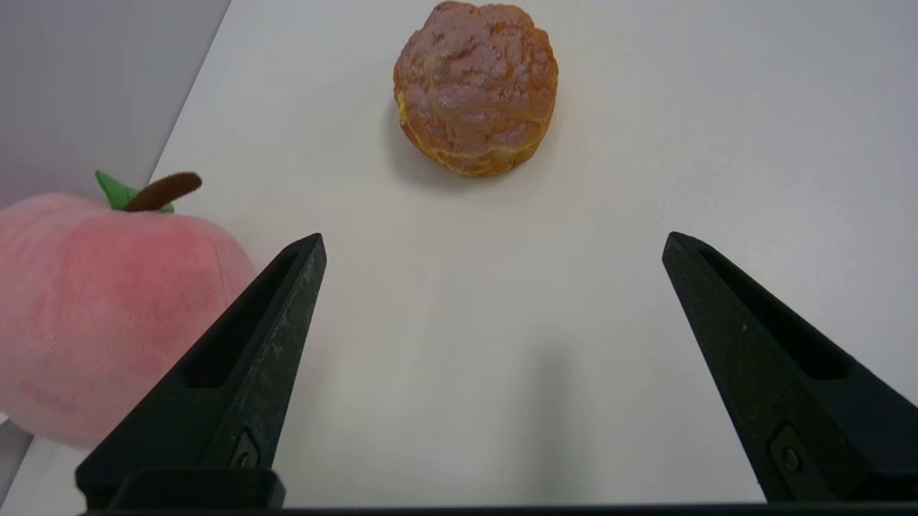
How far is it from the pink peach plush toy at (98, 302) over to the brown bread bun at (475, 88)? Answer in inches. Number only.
6.3
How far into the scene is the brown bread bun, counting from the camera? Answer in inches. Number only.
7.1
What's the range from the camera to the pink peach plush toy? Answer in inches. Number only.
6.5
